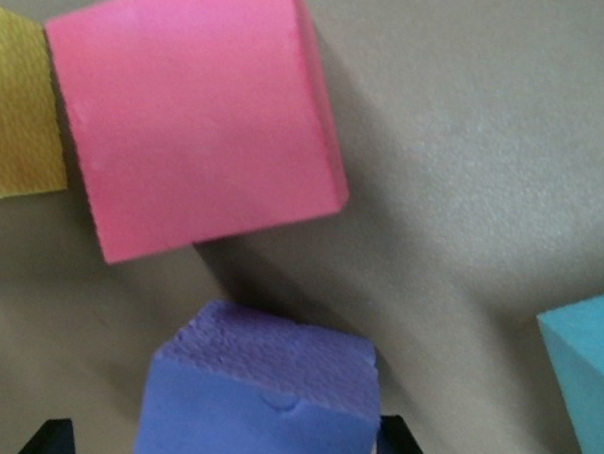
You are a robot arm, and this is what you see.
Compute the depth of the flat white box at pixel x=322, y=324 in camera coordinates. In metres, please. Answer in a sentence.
No flat white box in view, so I can't say.
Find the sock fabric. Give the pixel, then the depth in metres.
I don't see any sock fabric in this image.
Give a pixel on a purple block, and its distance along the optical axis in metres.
x=251, y=449, 0.118 m
